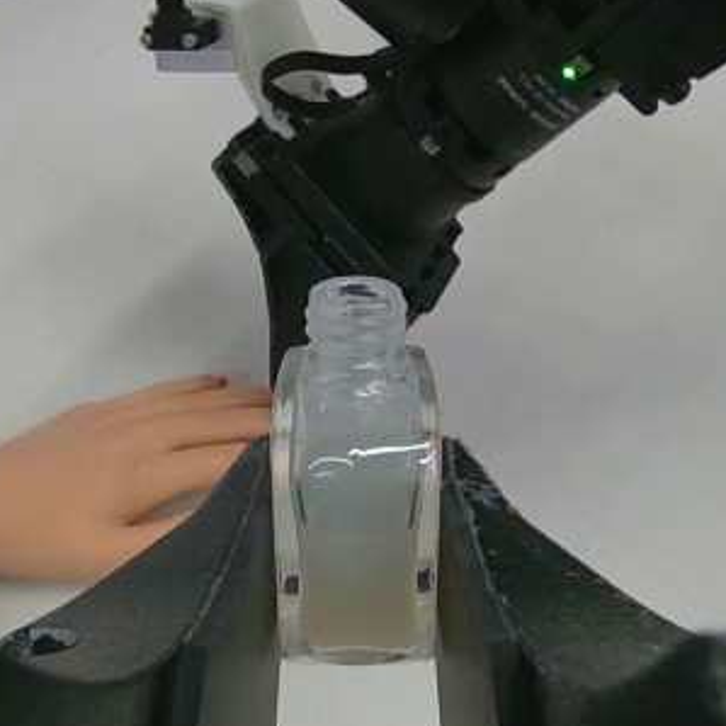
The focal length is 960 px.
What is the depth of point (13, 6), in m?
0.686
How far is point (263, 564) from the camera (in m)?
0.105
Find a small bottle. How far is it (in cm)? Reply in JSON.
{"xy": [353, 438], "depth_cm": 13.0}
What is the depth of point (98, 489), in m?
0.411
